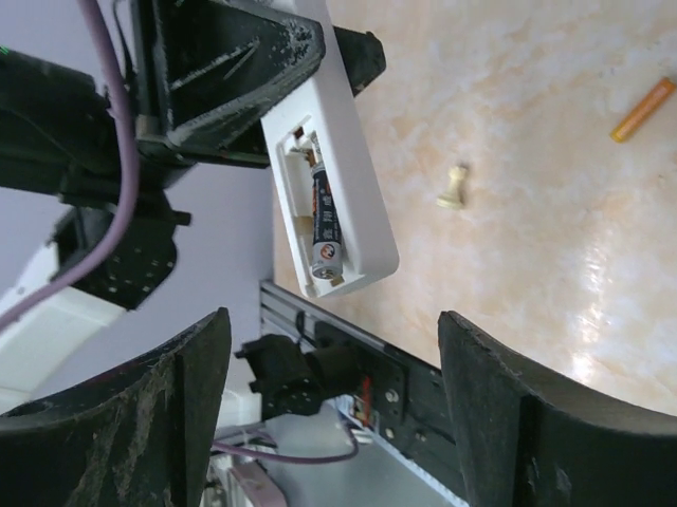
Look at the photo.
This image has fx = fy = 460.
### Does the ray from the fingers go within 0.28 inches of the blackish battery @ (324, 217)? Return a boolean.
false

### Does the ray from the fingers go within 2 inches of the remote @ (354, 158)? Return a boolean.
true

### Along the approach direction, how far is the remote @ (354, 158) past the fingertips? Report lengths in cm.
The approach depth from the fingertips to the remote @ (354, 158) is about 4.6 centimeters.

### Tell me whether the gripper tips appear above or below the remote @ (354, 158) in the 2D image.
In the 2D image, the gripper tips are below the remote @ (354, 158).

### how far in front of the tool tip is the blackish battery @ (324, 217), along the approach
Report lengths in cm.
For the fingertips to be even with the blackish battery @ (324, 217), the arm must advance 3.0 centimeters.

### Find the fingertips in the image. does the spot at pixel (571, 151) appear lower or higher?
The spot at pixel (571, 151) is higher in the image.

